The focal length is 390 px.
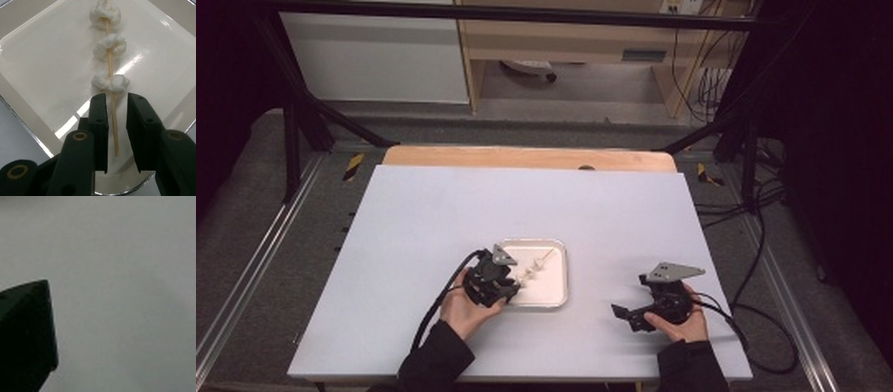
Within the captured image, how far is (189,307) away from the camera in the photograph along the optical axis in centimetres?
12.5

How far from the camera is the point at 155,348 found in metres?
0.123

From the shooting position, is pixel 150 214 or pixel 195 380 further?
pixel 150 214

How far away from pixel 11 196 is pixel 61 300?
0.062 metres

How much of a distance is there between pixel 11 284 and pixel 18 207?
39 mm

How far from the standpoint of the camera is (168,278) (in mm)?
133

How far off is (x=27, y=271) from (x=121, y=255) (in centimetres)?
3.6

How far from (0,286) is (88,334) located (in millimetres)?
42

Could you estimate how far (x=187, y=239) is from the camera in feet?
0.452

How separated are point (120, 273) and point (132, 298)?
0.038 ft

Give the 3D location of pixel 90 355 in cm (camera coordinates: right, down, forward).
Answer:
(-0.2, 1.9, 13.0)

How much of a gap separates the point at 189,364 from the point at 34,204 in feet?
0.324

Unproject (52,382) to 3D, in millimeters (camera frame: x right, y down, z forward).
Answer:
(-13, 27, 130)

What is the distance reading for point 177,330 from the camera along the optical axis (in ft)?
0.403

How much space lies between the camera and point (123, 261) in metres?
0.143

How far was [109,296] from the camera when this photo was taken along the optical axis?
0.453 feet

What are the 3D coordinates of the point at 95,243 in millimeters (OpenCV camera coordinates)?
(-1, -19, 152)

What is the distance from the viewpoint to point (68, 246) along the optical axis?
0.511 feet

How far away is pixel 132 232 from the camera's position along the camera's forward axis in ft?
0.486
